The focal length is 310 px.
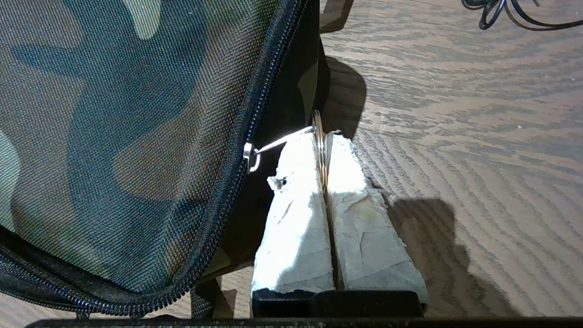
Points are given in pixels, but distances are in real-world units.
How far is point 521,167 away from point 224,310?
29.4 centimetres

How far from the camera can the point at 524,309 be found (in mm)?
249

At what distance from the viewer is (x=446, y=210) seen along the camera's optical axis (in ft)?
0.879

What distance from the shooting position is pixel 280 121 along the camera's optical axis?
14.8 cm

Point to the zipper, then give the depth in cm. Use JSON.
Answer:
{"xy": [237, 179], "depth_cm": 12.6}

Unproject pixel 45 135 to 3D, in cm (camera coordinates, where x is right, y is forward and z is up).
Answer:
(-11.4, 14.2, 1.3)

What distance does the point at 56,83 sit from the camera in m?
0.144

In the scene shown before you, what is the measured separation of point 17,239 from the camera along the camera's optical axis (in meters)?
0.139

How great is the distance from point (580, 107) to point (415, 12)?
6.39 inches

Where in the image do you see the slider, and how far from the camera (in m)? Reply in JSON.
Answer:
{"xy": [248, 154], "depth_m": 0.125}

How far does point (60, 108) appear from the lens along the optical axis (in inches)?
5.58

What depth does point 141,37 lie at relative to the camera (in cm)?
13.6

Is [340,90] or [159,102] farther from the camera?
[340,90]

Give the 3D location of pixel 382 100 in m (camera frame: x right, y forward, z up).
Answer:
(0.084, 0.288, 0.059)

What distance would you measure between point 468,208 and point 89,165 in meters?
0.277

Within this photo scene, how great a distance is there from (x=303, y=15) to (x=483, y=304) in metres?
0.267

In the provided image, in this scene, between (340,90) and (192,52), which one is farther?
(340,90)

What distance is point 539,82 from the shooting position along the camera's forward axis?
10.34 inches
